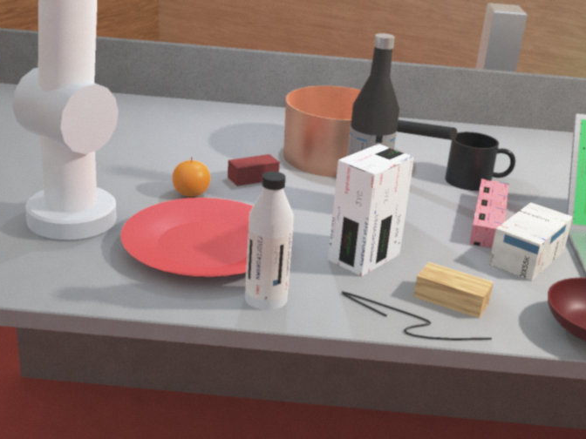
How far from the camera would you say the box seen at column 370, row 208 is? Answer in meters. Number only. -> 1.13
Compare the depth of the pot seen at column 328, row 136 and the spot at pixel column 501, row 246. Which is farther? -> pot seen at column 328, row 136
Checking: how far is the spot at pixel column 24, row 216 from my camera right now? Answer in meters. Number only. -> 1.28
